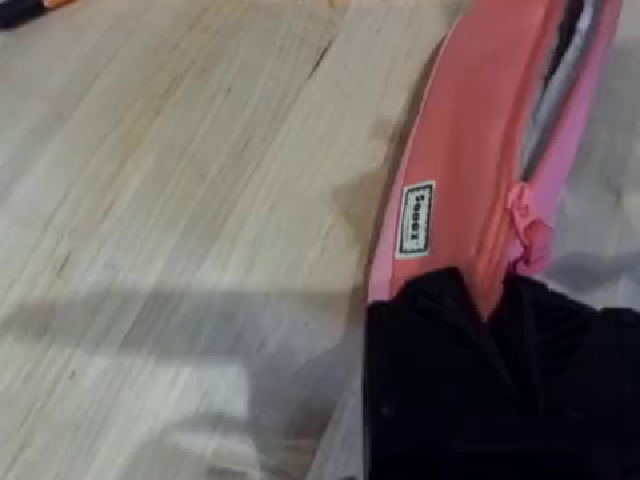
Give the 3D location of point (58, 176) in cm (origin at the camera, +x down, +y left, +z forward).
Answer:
(-3.1, 12.6, 24.5)

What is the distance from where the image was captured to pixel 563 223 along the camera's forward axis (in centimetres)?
29.4

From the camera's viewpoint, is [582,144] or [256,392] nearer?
[256,392]

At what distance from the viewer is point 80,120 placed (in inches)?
9.95

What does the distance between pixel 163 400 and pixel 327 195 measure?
0.131 metres

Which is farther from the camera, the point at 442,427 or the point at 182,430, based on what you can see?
the point at 182,430

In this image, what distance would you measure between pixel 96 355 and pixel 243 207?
0.098m

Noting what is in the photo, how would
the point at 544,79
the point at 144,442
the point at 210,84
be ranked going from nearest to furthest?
the point at 544,79 < the point at 144,442 < the point at 210,84

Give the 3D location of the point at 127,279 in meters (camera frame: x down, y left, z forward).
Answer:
(0.019, 0.092, 0.240)

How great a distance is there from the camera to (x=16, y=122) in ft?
0.810

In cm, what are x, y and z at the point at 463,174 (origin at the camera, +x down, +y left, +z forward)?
(-2.7, -5.8, 19.3)

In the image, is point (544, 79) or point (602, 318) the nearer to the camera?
point (602, 318)

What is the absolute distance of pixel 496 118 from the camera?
0.189 m

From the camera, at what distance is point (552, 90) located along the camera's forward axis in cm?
19.0

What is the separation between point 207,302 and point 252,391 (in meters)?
0.049

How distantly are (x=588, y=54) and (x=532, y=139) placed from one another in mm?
46

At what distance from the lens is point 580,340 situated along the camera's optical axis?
14.4 cm

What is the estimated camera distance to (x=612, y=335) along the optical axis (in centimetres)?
14.4

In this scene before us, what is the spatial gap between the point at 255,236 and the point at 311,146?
0.061 meters

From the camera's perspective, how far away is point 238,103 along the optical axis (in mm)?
271

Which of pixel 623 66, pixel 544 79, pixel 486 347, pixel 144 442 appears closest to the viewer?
pixel 486 347

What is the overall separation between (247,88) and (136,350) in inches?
5.84

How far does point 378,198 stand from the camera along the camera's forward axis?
0.899 ft
